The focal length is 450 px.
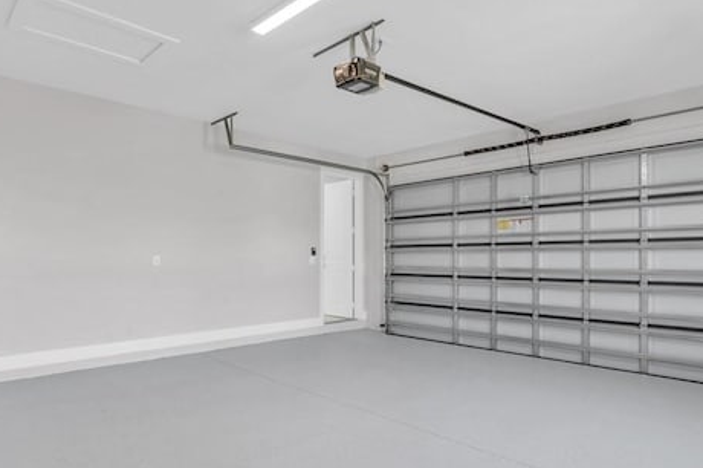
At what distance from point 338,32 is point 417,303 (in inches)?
164

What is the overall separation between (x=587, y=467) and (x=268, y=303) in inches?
178

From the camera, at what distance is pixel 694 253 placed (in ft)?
14.3

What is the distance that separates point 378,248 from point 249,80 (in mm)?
3617

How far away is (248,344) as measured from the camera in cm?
575

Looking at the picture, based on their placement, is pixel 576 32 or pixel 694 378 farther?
pixel 694 378

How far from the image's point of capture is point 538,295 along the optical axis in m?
5.35

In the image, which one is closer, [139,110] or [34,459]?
[34,459]

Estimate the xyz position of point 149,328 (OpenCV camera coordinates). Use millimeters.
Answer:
(-2272, 1061, 4994)

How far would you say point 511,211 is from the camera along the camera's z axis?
18.5 feet

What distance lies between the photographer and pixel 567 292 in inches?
203

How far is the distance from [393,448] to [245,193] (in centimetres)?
419

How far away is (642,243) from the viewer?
4586 mm

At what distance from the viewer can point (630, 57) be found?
381cm

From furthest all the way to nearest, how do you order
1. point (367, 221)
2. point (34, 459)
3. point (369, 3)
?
point (367, 221) > point (369, 3) > point (34, 459)

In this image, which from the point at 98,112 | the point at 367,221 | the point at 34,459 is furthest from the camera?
the point at 367,221

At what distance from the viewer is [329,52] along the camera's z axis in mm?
3703

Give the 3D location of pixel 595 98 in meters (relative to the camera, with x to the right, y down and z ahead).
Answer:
(2.49, -1.37, 4.76)

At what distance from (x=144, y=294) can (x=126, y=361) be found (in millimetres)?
739

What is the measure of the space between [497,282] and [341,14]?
12.5 feet

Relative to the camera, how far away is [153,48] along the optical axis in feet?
12.0

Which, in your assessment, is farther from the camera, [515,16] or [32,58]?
[32,58]

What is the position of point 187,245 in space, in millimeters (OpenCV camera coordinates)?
(-1975, 148, 5410)
